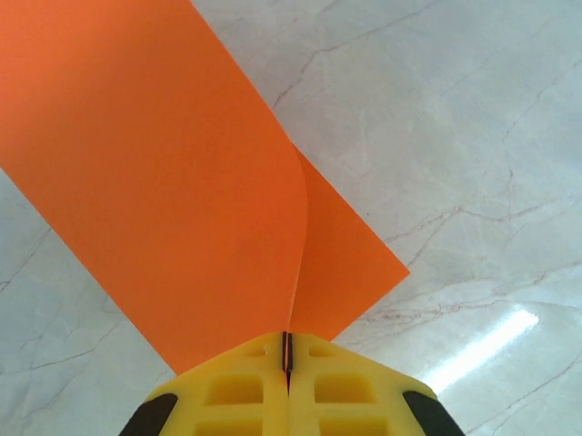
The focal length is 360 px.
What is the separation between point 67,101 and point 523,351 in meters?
0.209

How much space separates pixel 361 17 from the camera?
147 millimetres

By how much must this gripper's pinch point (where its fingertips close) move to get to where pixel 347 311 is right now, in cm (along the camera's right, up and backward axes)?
(2.3, 0.0, -4.5)

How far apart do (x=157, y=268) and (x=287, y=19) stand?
0.118 metres

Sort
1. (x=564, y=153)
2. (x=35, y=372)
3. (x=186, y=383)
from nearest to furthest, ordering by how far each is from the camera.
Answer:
(x=186, y=383), (x=564, y=153), (x=35, y=372)

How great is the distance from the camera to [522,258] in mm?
134

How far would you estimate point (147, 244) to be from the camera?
0.144 m

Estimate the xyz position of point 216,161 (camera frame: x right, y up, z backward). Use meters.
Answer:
(-0.028, 0.023, -0.144)

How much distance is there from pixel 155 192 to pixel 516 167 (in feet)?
0.468

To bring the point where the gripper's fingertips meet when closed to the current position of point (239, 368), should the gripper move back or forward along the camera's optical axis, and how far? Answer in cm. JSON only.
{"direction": "back", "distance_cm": 2.2}

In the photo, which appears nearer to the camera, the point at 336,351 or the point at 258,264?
the point at 336,351

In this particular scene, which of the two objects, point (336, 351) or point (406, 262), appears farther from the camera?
point (406, 262)

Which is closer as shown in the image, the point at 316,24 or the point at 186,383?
the point at 186,383

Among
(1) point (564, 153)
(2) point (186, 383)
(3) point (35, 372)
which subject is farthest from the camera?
(3) point (35, 372)

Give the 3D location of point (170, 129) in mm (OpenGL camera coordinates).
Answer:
(-47, 37, -146)

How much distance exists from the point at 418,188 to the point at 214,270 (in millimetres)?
87

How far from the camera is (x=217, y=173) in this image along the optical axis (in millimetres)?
143

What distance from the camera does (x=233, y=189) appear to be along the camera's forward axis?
142mm

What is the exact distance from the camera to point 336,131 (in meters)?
0.145

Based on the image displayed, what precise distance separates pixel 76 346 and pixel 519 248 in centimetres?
18.6

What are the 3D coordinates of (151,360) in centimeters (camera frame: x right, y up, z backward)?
(-5.6, -5.9, -14.9)

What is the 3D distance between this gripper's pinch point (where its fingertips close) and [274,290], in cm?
4.6

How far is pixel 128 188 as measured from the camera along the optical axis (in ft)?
0.481

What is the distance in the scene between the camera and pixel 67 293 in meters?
0.155

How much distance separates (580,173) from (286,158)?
0.365 feet

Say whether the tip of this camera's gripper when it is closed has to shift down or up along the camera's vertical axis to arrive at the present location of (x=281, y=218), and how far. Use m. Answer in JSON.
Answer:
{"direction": "up", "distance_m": 0.035}

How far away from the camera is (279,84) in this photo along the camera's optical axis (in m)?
0.150
